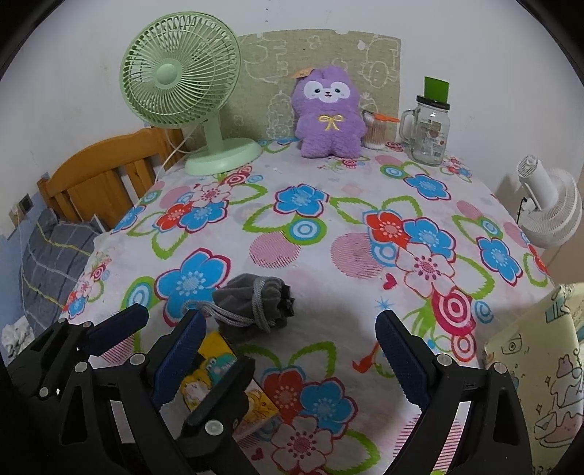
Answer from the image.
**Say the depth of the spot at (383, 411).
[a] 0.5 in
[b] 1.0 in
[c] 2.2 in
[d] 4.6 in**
[d]

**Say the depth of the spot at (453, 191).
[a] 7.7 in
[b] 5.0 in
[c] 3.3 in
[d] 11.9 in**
[d]

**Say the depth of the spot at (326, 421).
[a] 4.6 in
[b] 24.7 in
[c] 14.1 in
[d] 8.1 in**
[a]

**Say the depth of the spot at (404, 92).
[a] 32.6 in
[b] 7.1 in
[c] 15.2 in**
[c]

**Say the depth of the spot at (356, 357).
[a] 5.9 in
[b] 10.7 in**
[a]

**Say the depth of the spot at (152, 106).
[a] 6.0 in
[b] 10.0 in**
[b]

